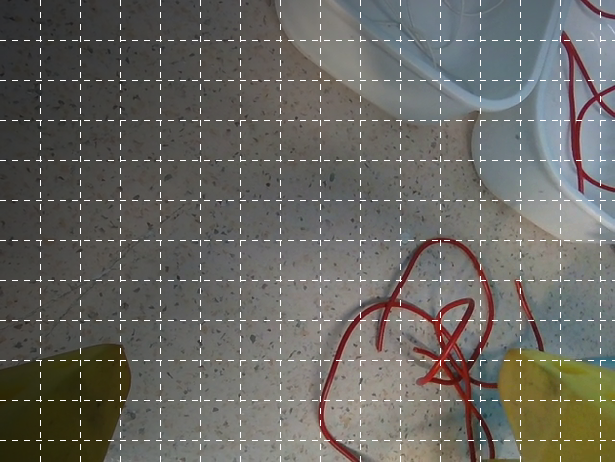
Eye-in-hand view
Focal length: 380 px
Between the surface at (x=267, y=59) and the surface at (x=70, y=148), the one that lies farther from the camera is the surface at (x=267, y=59).
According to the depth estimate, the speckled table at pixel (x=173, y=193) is 19.5 cm from the camera.
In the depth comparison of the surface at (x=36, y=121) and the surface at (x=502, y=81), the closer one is the surface at (x=36, y=121).
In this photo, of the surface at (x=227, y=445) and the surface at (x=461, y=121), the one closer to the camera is the surface at (x=227, y=445).
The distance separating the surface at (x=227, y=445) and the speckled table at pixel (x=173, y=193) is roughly 13.5 cm.
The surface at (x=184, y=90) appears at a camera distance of 20.2 cm.
